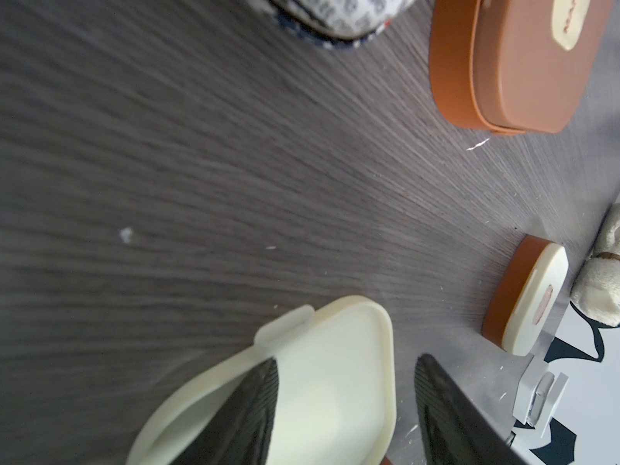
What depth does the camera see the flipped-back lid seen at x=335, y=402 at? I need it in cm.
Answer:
~12.6 cm
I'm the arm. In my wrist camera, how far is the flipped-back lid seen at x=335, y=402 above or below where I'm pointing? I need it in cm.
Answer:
Down: 4.1 cm
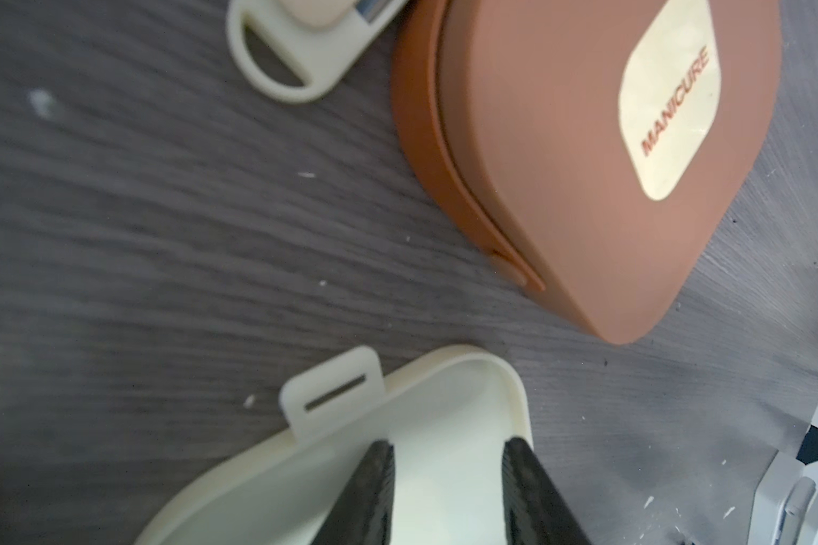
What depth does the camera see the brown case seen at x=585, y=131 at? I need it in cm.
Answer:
~7.1 cm
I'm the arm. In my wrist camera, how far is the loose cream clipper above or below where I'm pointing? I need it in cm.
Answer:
Up: 9.5 cm
